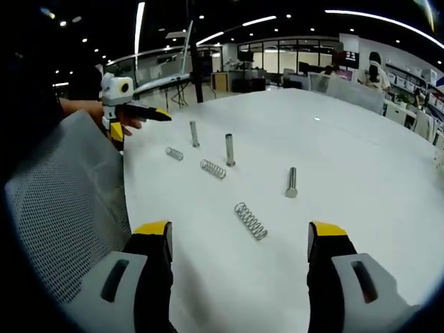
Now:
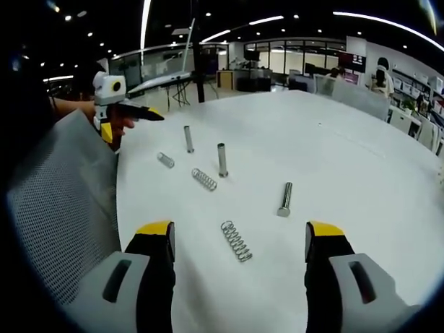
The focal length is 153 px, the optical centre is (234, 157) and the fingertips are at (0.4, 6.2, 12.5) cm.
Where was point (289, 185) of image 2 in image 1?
[294, 169]
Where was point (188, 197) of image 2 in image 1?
[199, 186]
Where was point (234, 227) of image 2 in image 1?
[248, 208]
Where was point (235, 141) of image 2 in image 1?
[238, 135]
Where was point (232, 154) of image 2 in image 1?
[238, 145]
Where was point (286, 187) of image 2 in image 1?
[290, 171]
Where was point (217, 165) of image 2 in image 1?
[225, 155]
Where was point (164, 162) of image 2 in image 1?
[173, 156]
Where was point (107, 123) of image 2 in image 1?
[116, 122]
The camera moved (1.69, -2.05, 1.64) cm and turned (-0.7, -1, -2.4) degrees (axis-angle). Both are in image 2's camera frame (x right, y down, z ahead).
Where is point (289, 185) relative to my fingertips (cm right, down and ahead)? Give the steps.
Same point in image 1: (294, 169)
Lens distortion: small
Corrected for the turn = (294, 169) rotated by (0.7, 1, 2.4) degrees = (297, 170)
Shift in y = 170 - 185 = -15 px
Pixels from centre = 170 - 157 = 13 px
Depth = (focal length * move down - pixels from centre * move ahead) / shift = (153 * (-2.05) - 13 * 1.64) / (-15) = (-313.65 - 21.32) / (-15) = -334.97 / (-15) = 22.3 cm
Right of the camera ≈ 8.5 cm
Down from the camera ≈ 4.3 cm
From the fingertips = (right, down, depth) - fingertips = (8.5, 4.3, 22.3) - (0.4, 6.2, 12.5) = (8.1, -1.9, 9.8) cm
Is that point where the fingertips would close? no
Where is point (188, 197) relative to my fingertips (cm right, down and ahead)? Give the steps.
Same point in image 1: (199, 186)
Lens distortion: too large to triangulate
Estimated depth ≈ 21.8 cm
Right of the camera ≈ -6.9 cm
Down from the camera ≈ 6.0 cm
From the fingertips = (right, down, depth) - fingertips = (-6.9, 6.0, 21.8) - (0.4, 6.2, 12.5) = (-7.3, -0.2, 9.3) cm
Is that point where the fingertips would close? no
